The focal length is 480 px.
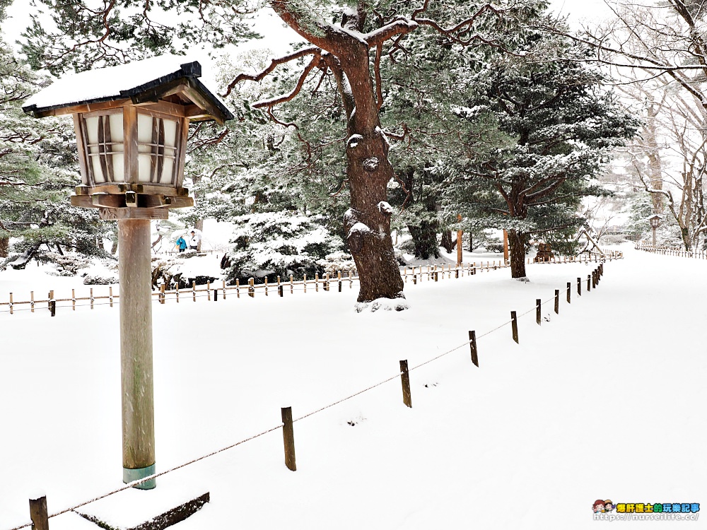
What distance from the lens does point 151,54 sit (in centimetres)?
1096

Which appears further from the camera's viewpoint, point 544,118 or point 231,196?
point 231,196

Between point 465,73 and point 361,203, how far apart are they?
8848mm

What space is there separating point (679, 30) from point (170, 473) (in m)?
17.5

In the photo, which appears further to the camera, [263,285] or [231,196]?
[231,196]

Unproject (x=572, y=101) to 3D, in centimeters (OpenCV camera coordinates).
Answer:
(869, -650, 1892)

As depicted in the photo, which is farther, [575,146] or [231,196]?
[231,196]

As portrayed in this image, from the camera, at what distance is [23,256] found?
2659 cm

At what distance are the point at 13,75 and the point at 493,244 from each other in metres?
40.4

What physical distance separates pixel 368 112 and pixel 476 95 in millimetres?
7139

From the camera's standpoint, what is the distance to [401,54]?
15289 mm

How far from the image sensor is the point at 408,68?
1447 cm

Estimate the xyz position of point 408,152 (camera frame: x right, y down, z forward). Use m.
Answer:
(2.12, -4.27, 18.17)

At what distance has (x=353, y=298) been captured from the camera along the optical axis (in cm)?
1683

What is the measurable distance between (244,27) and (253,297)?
32.9 feet

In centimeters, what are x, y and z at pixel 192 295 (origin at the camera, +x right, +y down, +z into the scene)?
(-629, 120, 1862)

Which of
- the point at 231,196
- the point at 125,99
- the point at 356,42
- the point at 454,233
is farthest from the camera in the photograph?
the point at 454,233

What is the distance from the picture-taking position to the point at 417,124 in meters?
15.8

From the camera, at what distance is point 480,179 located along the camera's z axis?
64.3 ft

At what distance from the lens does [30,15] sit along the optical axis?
963 cm

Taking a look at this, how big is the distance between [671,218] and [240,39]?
5796 cm

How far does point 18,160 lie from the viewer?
1786cm

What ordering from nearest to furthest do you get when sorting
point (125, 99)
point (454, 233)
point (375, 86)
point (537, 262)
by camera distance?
point (125, 99), point (375, 86), point (537, 262), point (454, 233)
